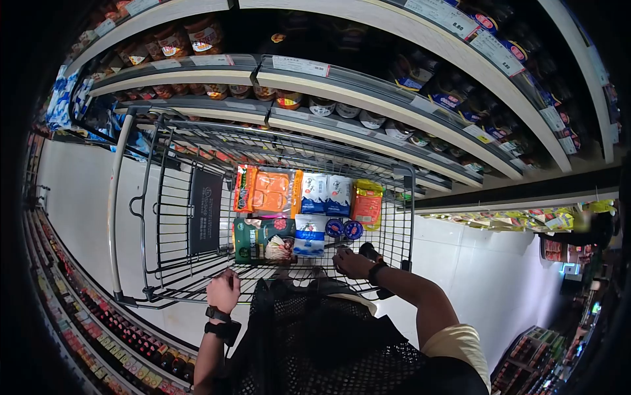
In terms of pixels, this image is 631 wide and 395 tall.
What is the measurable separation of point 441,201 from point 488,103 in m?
0.744

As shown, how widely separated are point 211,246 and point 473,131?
81.6 cm

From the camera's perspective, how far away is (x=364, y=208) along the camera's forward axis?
2.459 feet

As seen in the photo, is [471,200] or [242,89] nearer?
[242,89]

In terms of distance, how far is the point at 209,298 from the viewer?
1.236 ft

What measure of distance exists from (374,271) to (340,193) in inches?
14.71

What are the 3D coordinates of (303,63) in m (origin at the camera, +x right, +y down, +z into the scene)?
(-0.045, -0.249, 0.297)

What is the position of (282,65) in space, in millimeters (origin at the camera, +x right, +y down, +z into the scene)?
(-86, -255, 305)

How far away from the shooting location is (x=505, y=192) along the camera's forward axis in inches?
20.76

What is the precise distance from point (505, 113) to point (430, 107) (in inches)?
7.18

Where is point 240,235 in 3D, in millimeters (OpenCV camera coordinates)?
(-337, 126, 717)

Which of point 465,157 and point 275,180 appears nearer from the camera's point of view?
point 465,157

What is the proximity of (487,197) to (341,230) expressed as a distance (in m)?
0.587

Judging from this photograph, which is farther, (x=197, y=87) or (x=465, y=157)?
(x=465, y=157)

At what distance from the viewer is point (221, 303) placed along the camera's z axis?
1.198ft

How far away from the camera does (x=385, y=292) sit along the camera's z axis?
492mm

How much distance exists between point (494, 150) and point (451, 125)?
0.570 ft

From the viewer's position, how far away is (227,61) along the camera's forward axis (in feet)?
0.949

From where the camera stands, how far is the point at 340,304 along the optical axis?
416mm

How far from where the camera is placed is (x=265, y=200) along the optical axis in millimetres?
770

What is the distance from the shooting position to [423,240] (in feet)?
4.229

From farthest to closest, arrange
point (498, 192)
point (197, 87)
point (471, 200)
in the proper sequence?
point (471, 200) > point (498, 192) > point (197, 87)

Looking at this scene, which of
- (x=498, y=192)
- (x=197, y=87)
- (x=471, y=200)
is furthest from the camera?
(x=471, y=200)
